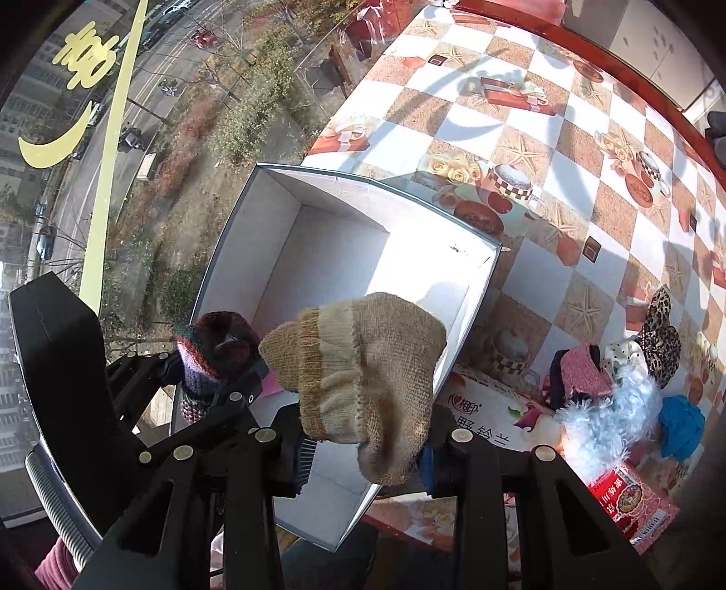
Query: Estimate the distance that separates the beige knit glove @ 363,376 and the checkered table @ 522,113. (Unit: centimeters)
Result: 34.7 cm
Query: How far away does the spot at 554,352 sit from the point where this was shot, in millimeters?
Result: 230 mm
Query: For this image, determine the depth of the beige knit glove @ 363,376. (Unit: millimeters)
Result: 86 mm
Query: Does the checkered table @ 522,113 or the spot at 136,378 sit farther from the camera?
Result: the checkered table @ 522,113
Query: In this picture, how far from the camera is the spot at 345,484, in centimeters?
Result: 27.4 cm
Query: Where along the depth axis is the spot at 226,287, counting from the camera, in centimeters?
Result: 23.4 cm
